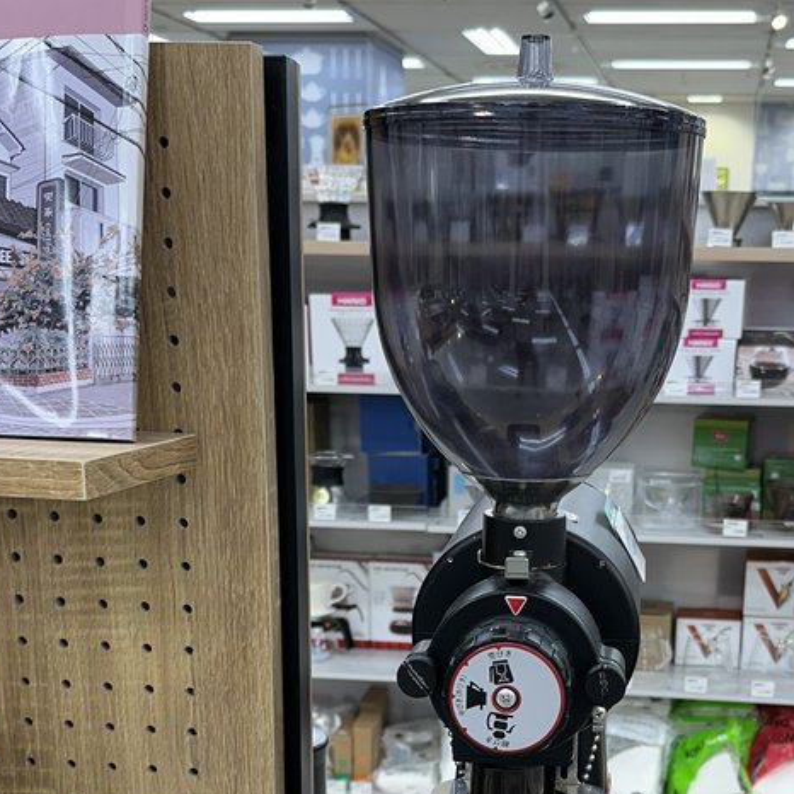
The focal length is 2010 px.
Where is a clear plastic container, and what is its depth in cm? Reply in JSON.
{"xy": [529, 268], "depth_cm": 109.3}
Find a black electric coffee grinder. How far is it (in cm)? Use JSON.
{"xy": [517, 644], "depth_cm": 109.2}
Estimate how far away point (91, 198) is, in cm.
115.5
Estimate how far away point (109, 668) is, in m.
1.311
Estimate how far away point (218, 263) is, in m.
1.233
